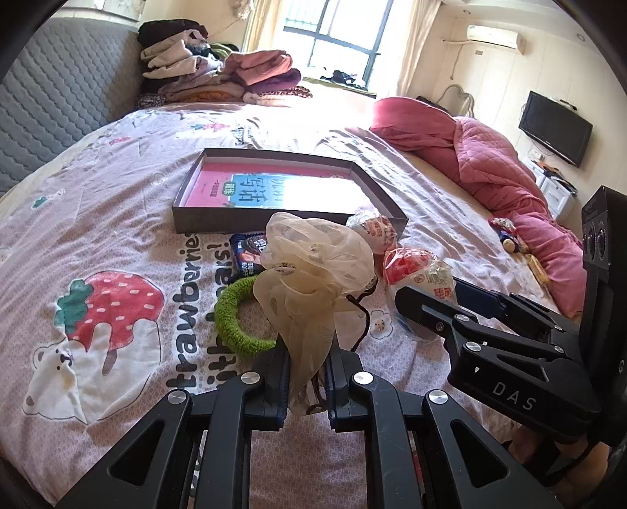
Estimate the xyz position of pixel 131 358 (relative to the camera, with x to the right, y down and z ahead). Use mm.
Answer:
(-130, 66, 132)

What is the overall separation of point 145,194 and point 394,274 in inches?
13.33

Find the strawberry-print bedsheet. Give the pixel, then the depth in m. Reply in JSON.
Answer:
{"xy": [118, 219], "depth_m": 0.233}

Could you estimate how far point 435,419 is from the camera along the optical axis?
53 mm

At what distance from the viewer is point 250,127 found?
0.591 metres

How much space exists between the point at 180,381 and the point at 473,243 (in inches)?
19.38

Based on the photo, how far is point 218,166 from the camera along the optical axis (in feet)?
1.260

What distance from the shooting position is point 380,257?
10.26 inches

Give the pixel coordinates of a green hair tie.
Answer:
(231, 317)

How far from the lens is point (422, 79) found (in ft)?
7.289

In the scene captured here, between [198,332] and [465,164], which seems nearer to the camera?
[198,332]

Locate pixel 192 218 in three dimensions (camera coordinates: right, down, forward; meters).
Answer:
(-0.128, -0.055, 0.237)

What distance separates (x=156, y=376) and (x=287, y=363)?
113 millimetres

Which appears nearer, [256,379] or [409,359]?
[256,379]

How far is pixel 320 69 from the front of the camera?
2.300m

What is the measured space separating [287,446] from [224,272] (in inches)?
6.10

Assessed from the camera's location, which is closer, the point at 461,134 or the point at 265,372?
the point at 265,372

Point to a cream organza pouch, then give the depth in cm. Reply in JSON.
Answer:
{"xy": [314, 266], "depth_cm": 9.3}

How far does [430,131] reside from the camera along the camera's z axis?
0.761 m

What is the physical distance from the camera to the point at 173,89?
86.2 centimetres
